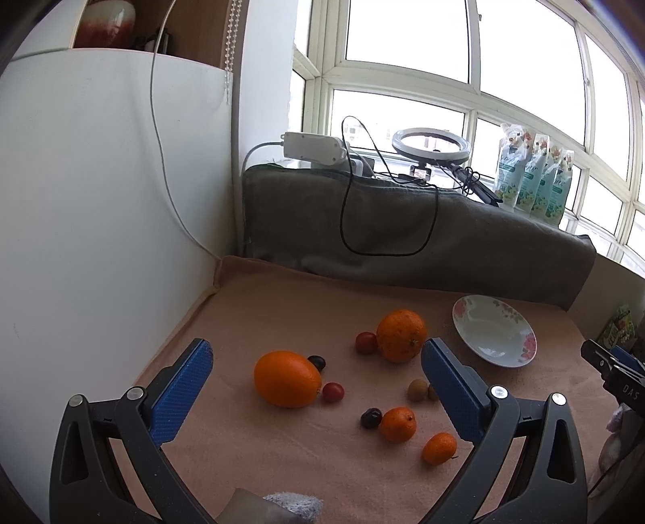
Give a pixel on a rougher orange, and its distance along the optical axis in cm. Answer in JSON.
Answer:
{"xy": [402, 336], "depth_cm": 28.5}

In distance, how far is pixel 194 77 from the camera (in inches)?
9.10

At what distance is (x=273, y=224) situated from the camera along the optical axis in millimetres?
441

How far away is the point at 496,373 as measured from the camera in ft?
0.910

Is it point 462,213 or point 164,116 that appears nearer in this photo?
point 164,116

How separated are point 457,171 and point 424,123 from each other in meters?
0.644

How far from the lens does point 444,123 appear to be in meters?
0.905

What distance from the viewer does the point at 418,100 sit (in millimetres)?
867

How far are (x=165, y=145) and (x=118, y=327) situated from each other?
0.726 feet

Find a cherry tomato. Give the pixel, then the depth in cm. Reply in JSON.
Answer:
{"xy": [333, 391], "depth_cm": 25.5}

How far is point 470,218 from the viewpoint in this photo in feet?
1.162

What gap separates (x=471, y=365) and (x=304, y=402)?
0.251 m

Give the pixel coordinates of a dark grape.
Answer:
(317, 362)

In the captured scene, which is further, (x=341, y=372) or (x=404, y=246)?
(x=404, y=246)

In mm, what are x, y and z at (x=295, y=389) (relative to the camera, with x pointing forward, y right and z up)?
(228, -23, -123)

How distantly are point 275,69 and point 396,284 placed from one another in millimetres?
544

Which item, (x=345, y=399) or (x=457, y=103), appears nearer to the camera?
(x=345, y=399)

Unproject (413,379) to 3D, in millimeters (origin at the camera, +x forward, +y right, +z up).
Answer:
(285, 125, -147)

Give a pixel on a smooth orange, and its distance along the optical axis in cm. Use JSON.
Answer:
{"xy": [288, 378], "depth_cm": 23.0}

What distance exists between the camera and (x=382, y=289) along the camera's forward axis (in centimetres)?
44.0

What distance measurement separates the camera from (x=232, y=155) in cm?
39.7
